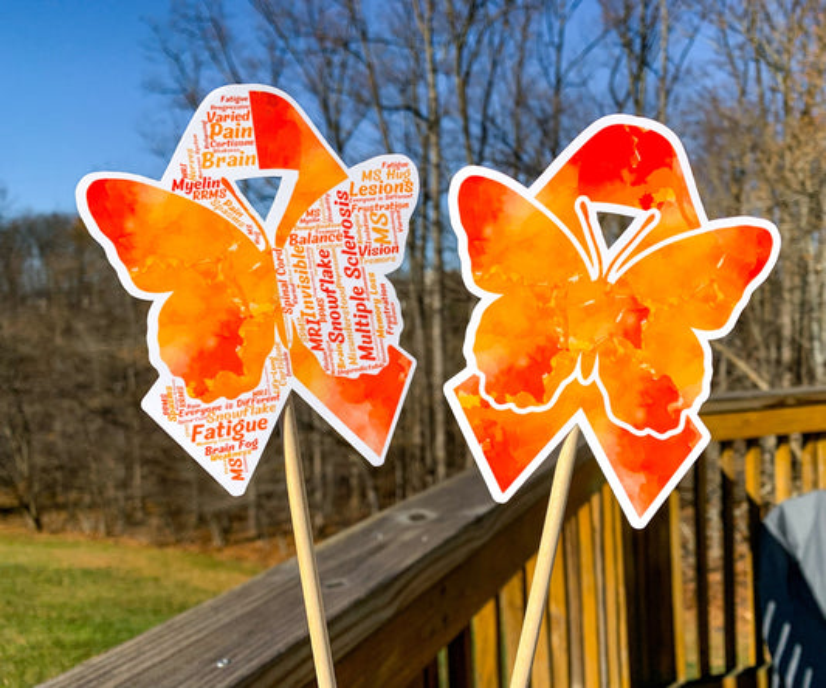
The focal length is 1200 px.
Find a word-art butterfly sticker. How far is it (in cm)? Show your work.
Position in the image: (597, 310)
Edges: (504, 499), (634, 118)
Size in pixels = √((634 - 504)² + (499 - 118)²) = 403 px
True size ≈ 10.0 cm
Depth = focal length · true size / size in pixels = 1200 · 10.0 / 403 = 29.8 cm
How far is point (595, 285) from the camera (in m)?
0.30
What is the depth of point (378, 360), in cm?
30.7
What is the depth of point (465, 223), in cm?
29.6
